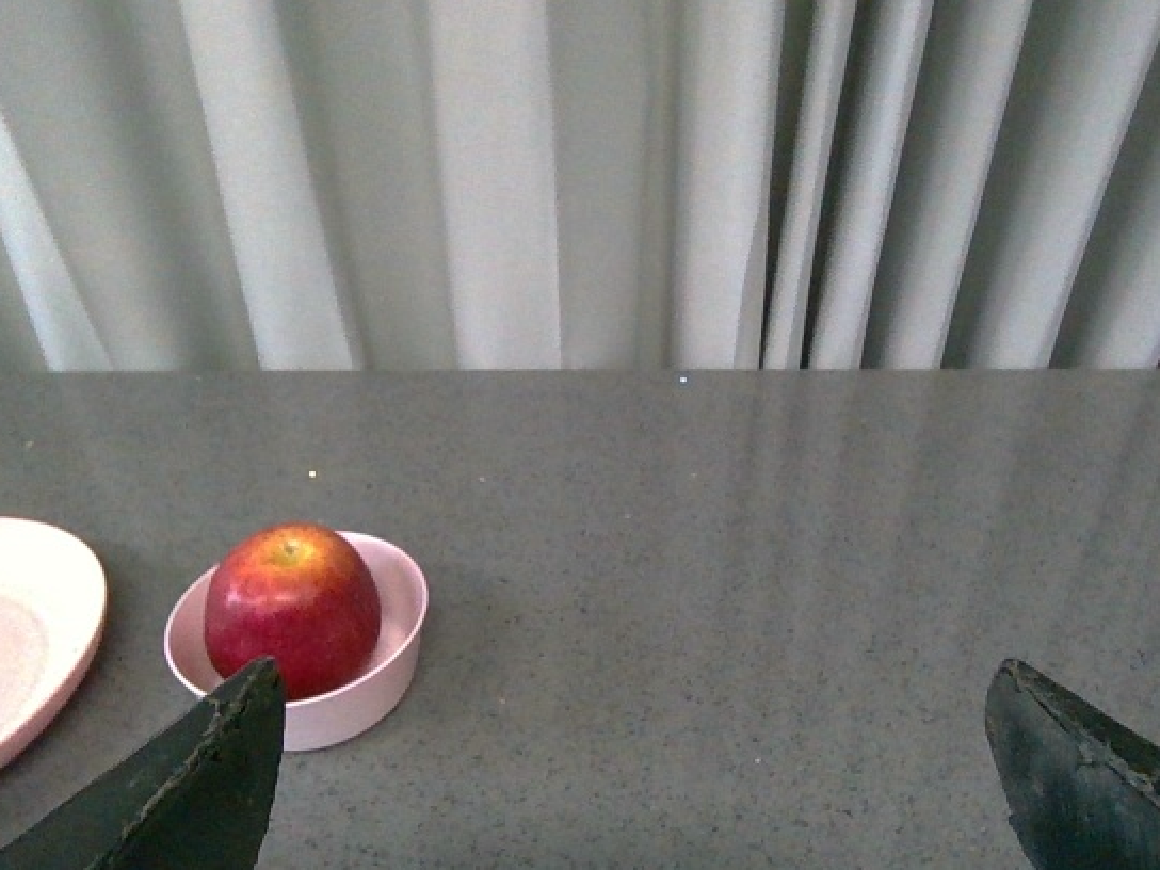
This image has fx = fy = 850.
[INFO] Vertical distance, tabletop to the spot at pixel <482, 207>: 13.6 centimetres
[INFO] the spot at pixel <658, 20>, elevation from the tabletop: 26.2 centimetres
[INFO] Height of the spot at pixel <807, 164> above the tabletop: 17.2 centimetres
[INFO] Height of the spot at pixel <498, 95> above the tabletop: 21.6 centimetres
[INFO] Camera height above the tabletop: 30.4 centimetres
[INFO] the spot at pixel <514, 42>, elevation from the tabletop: 25.0 centimetres
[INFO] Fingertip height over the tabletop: 23.0 centimetres
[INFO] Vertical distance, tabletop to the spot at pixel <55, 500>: 0.0 centimetres
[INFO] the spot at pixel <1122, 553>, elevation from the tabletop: 0.0 centimetres
